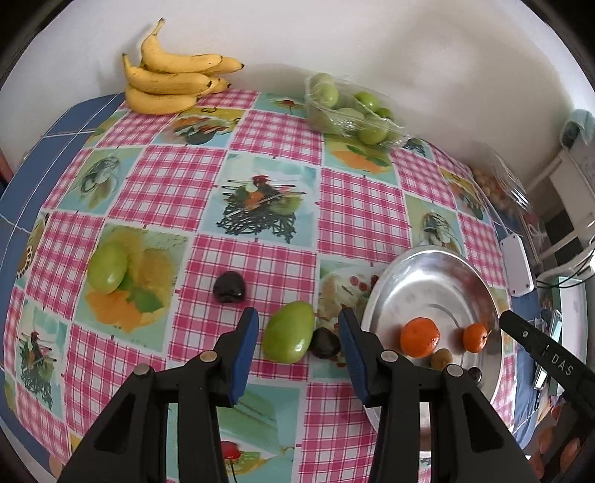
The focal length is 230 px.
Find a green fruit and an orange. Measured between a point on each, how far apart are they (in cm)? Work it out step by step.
Green fruit: pixel (290, 327), depth ≈ 16.1 cm
Orange: pixel (420, 334), depth ≈ 17.7 cm
Gap in the image plane ≈ 11.9 cm
Depth gap = 17.7 - 16.1 = 1.6 cm
Straight-line distance = sqrt(gap in the image plane^2 + depth gap^2) = sqrt(11.9^2 + 1.6^2) = 12.0 cm
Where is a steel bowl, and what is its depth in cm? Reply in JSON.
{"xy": [430, 282], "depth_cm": 23.8}
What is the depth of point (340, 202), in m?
0.26
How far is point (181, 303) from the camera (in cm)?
18.0
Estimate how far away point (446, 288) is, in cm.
23.9
